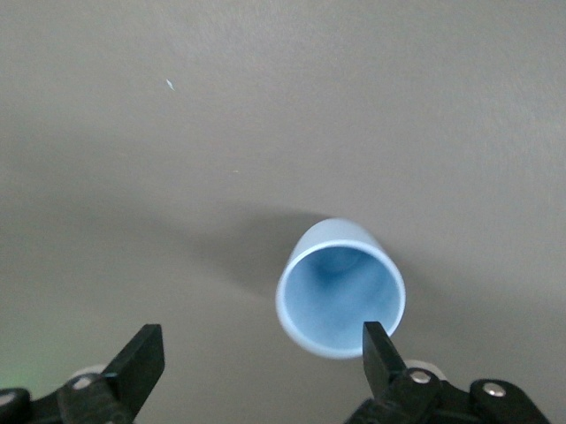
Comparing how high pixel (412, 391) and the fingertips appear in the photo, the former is lower.
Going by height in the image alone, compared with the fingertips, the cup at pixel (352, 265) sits higher.
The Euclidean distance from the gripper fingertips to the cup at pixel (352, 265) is 0.17 m.
